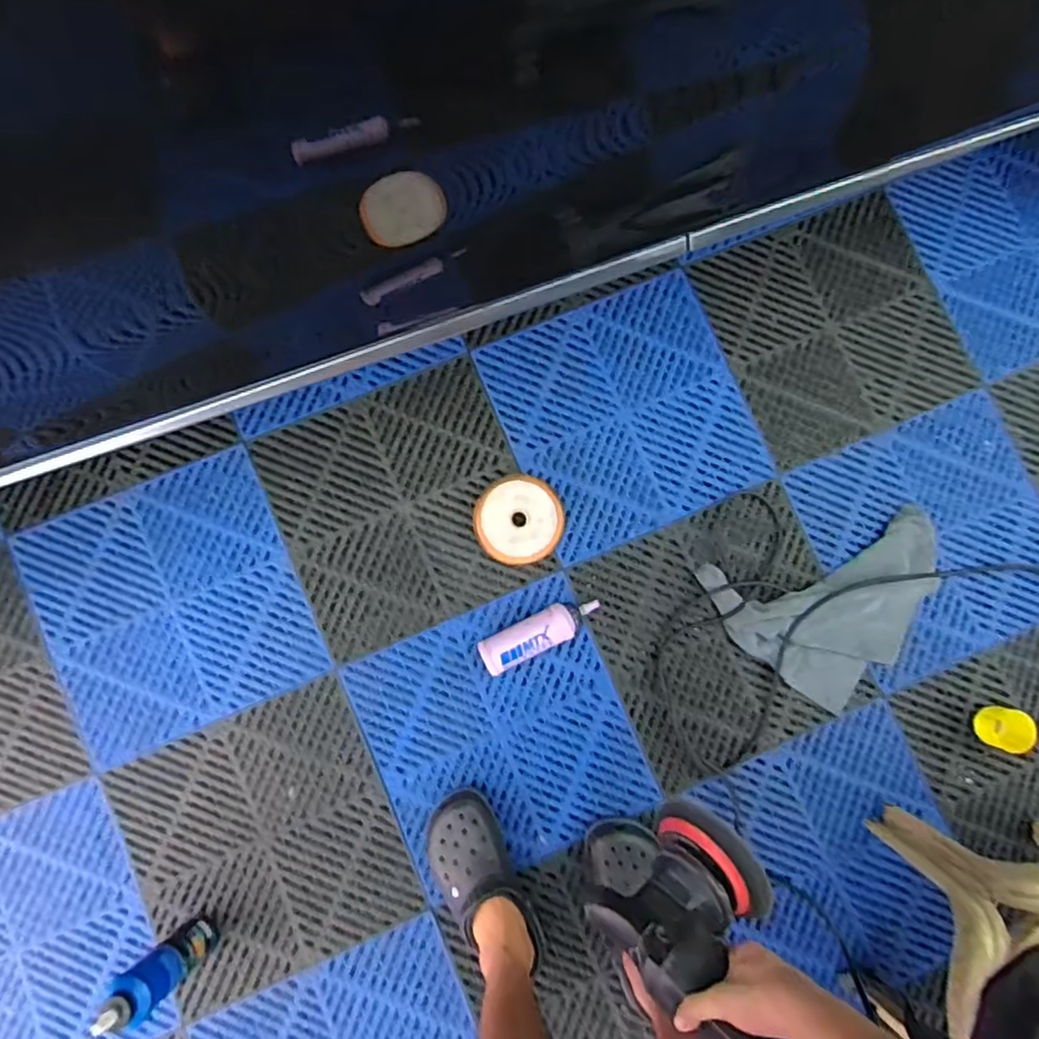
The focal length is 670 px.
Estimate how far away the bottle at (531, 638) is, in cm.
105.3
